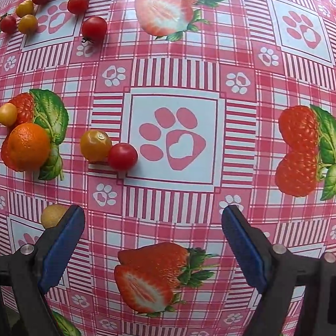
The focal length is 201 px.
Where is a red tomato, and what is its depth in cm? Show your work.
Position in the image: (122, 156)
Edge pixels: (116, 170), (130, 144)
Size in the image = √((130 − 116)² + (170 − 144)²) = 30 px
True size ≈ 2.0 cm
Depth = focal length × true size / size in the image = 201 × 2.0 / 30 = 13.4 cm
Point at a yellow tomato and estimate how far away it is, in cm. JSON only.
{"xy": [95, 146], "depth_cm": 13.4}
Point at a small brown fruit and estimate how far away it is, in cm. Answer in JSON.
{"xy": [53, 216], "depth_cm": 13.7}
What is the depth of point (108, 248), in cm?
15.4
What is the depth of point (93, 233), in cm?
15.6
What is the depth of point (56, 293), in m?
0.163
